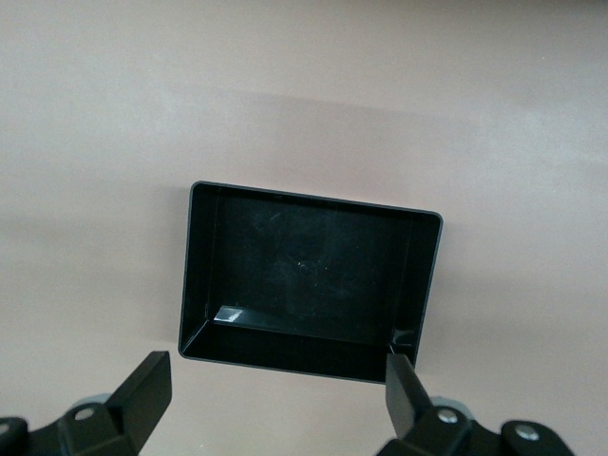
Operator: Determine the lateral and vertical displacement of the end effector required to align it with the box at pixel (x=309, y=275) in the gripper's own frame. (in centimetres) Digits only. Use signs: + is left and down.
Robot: -1.9, 6.0
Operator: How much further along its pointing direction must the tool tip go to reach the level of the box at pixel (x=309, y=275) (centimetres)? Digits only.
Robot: 40.6
